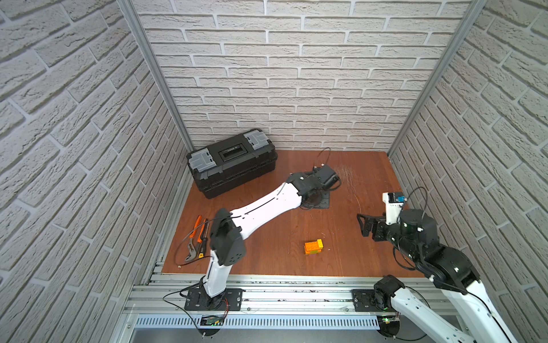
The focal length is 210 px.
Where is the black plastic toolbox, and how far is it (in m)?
(249, 157), 0.980 m
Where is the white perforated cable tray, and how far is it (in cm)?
(354, 321), 72.1 cm
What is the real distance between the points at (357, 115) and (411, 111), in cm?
25.6
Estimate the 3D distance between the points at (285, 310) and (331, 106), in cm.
90.9
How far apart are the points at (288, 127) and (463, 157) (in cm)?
76.6
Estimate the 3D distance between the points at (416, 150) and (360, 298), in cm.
75.2
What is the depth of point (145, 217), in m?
0.842
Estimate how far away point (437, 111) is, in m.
0.902
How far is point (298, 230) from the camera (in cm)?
93.6
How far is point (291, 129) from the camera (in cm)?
114.4
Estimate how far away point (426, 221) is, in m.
0.459
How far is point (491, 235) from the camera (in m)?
0.660
